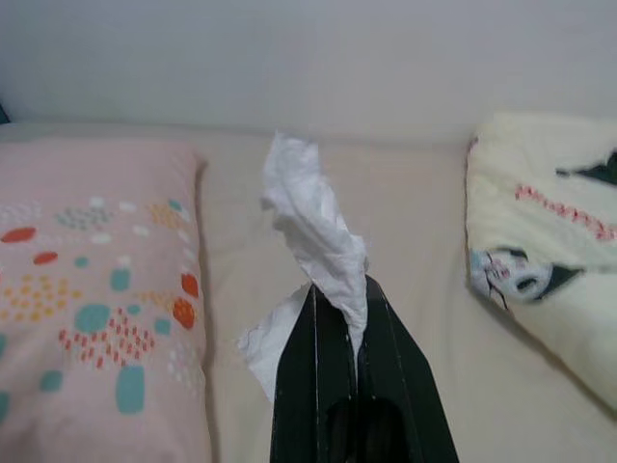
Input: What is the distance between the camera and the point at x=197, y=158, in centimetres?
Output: 77 cm
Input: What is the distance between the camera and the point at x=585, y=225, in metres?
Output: 0.54 m
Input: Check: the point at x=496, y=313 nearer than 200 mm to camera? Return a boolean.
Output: False
